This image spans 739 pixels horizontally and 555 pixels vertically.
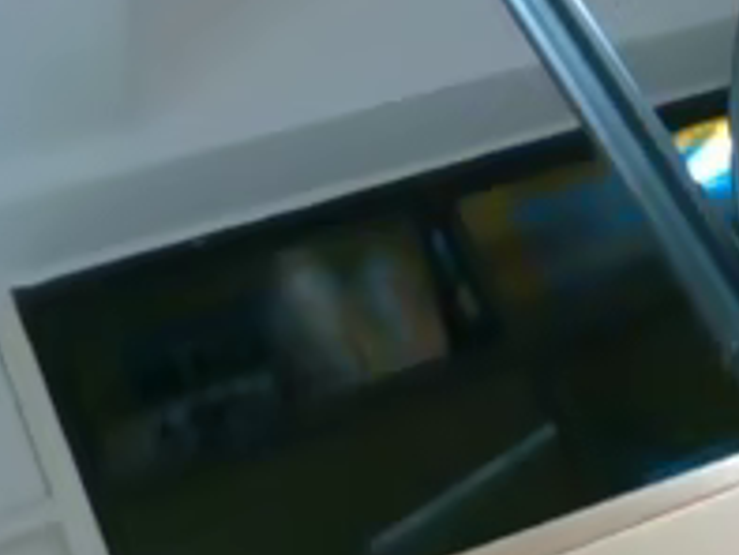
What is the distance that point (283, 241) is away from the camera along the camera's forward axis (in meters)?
2.98

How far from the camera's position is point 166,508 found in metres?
2.65

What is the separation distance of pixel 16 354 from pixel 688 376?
156.3 centimetres

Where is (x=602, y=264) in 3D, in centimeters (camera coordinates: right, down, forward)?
(57.5, -3.2, 299.9)

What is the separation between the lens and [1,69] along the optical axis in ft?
7.75

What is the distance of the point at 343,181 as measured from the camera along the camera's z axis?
302.5cm

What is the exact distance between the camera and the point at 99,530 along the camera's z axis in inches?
103.15

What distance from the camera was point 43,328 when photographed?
9.342 ft

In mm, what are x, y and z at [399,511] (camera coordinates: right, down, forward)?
(67, 516, 2675)

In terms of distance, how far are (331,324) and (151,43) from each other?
2.567ft

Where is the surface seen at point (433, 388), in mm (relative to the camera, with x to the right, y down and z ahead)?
(149, 256, 2816)

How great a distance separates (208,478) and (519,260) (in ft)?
3.02

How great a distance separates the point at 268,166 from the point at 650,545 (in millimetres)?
1899

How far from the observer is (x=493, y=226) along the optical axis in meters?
3.03

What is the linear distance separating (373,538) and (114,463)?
1.950 ft

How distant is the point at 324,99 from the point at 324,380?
0.65 meters

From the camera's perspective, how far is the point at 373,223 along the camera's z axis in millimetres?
3020

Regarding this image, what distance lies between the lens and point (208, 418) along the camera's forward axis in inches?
108.51
